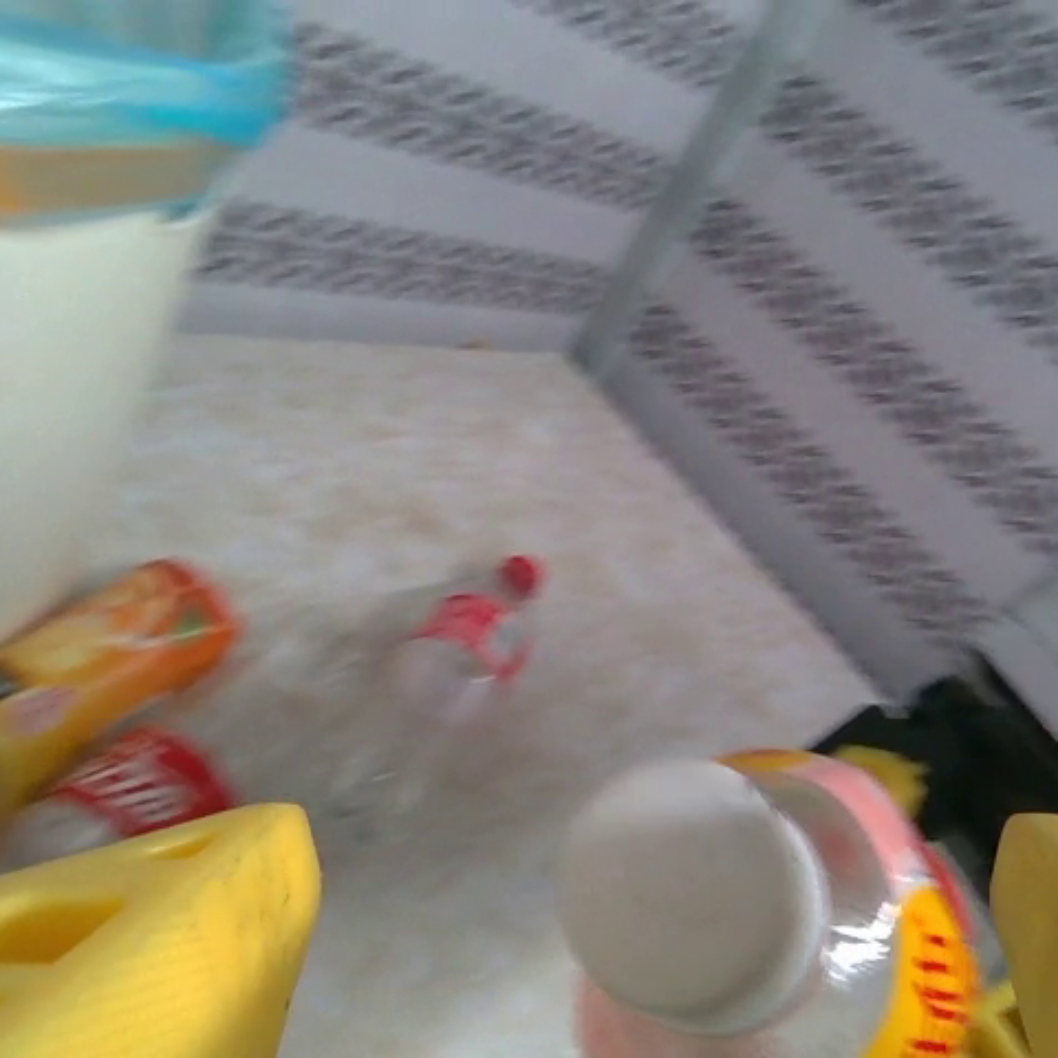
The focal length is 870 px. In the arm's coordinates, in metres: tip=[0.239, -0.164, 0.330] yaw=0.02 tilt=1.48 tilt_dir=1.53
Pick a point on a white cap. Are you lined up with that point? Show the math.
White cap: pixel (697, 893)
Where the gripper would land, going straight down: (604, 909)
Gap right in the picture ≈ 0.008 m
Gap up in the picture ≈ 0.001 m
Picture right, in the arm's axes = (cos(yaw), sin(yaw)) = (cos(0.02), sin(0.02)) = (1.000, 0.020)
Picture up, in the arm's axes = (-sin(yaw), cos(yaw)) = (-0.020, 1.000)
Move = gap right · picture right + gap up · picture up = 0.008 · (1.000, 0.020) + 0.001 · (-0.020, 1.000) = (0.008, 0.001) m
New position = tip + move = (0.239, -0.164) + (0.008, 0.001) = (0.247, -0.163) m
Length of the move = √(0.008² + 0.001²) = 0.008 m
Lined up (within 0.02 m)? 0.008 < 0.02, so yes
